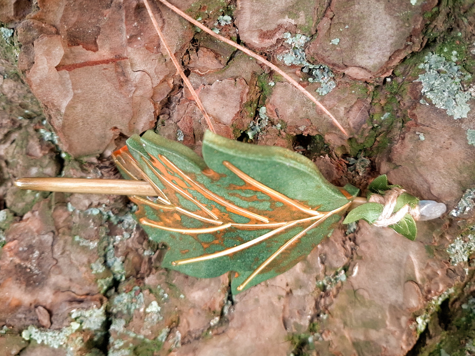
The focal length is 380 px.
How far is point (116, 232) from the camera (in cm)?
18.4
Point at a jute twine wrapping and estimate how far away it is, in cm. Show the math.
Pixel: (390, 207)
Edge pixels: (368, 200), (419, 216)
Size in pixels = √((419 − 368)² + (216 − 200)²) = 53 px
Physical size ≈ 2.0 cm
Distance = focal length × physical size ÷ size in pixels = 380 × 2.0 ÷ 53 = 14.3 cm
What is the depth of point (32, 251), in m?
0.174
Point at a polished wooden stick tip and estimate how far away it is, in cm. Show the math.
Pixel: (88, 186)
Edge pixels: (14, 183), (154, 189)
Size in pixels = √((154 − 14)² + (189 − 183)²) = 140 px
Physical size ≈ 5.9 cm
Distance = focal length × physical size ÷ size in pixels = 380 × 5.9 ÷ 140 = 16.0 cm
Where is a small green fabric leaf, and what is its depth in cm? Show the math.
Pixel: (365, 213)
Edge pixels: (343, 220), (384, 207)
Size in pixels = √((384 − 343)² + (220 − 207)²) = 43 px
Physical size ≈ 1.6 cm
Distance = focal length × physical size ÷ size in pixels = 380 × 1.6 ÷ 43 = 14.1 cm
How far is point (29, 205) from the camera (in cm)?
18.0
